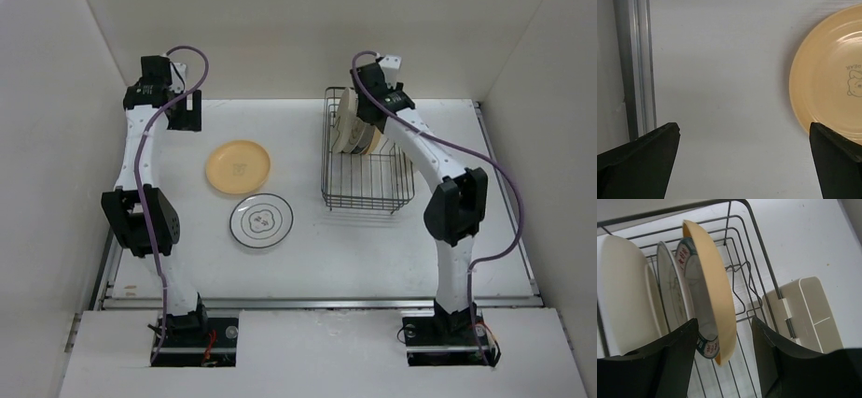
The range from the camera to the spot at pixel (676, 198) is 41.6 centimeters.
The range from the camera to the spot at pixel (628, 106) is 45.4 centimeters.
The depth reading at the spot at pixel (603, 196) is 7.9 centimeters.
